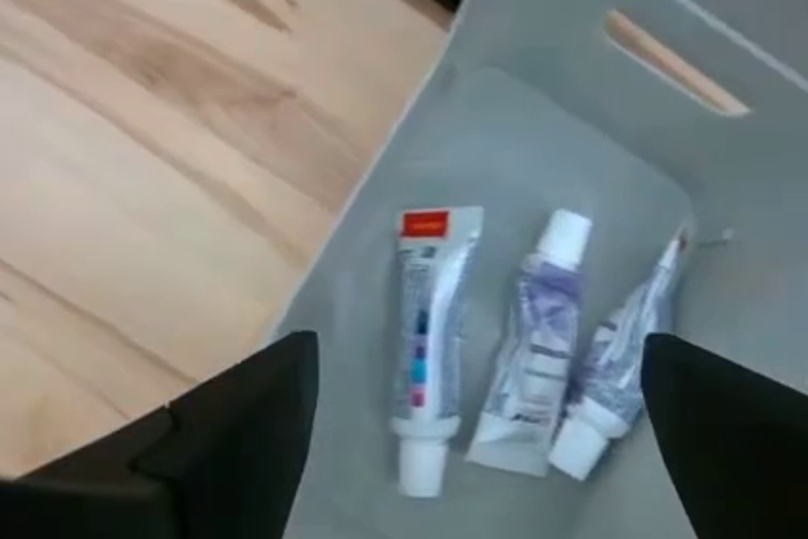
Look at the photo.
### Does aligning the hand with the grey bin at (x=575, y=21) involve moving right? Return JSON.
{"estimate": true}

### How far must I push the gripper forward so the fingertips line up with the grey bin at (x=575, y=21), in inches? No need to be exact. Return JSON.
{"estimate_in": 5}

